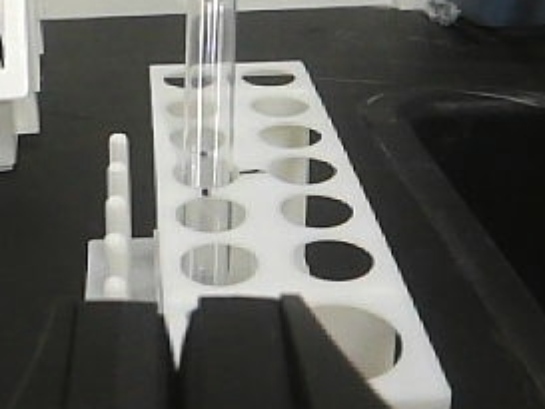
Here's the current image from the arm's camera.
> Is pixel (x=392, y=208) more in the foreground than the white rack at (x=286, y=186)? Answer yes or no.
no
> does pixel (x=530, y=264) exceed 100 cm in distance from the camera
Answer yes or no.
no
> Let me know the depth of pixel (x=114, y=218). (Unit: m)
Estimated at 0.411 m.
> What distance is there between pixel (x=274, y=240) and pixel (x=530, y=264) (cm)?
Roughly 41.4 cm.
